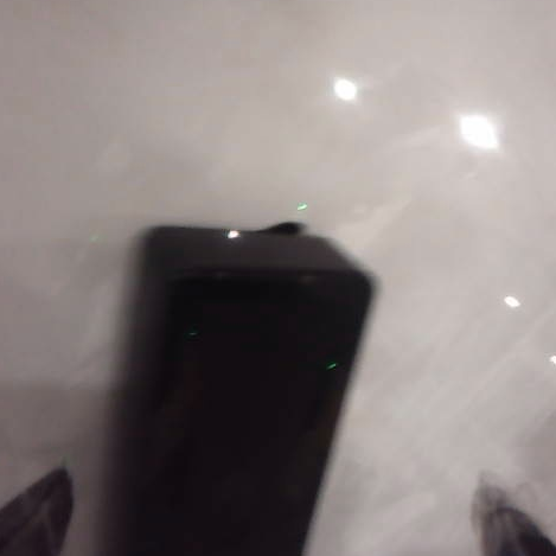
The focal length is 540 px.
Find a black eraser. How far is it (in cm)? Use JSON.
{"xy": [240, 382], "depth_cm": 11.8}
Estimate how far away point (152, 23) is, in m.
0.109
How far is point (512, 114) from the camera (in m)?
0.154
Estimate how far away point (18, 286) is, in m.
0.117
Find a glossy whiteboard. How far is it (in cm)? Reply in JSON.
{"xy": [507, 253], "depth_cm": 17.6}
